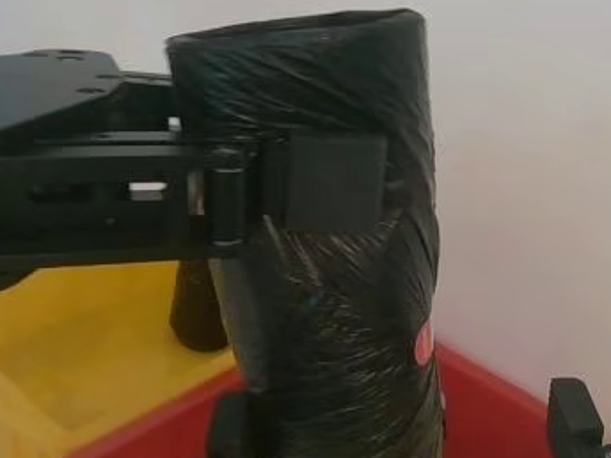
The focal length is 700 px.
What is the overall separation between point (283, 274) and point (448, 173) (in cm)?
31.0

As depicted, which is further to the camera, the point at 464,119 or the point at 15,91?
the point at 464,119

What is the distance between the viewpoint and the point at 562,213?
1.264ft

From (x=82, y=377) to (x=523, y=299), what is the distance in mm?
281

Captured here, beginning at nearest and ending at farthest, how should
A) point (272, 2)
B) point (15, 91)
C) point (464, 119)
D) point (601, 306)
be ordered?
point (15, 91)
point (601, 306)
point (464, 119)
point (272, 2)

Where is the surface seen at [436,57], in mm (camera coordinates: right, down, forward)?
(79, -103, 418)

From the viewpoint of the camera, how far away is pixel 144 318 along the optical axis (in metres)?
0.516

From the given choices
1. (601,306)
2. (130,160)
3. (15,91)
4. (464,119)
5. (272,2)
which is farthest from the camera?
(272,2)

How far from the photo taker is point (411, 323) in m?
0.147

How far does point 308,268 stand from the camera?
0.445 ft

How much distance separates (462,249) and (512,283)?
0.038 m

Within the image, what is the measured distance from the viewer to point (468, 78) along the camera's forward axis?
0.408 m

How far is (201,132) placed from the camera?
0.132 meters

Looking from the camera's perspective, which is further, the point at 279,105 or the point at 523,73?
the point at 523,73

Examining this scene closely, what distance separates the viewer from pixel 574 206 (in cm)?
38.0

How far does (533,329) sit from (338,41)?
0.331 m

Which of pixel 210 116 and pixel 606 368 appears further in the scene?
pixel 606 368

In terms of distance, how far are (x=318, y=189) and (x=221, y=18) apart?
0.433 m

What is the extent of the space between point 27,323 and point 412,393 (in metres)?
0.385

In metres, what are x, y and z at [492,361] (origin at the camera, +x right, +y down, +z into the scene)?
(0.120, 0.084, 0.433)

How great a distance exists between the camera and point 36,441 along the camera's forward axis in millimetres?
324

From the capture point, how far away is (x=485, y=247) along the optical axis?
0.422m

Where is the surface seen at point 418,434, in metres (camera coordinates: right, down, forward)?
(0.026, 0.047, 0.156)
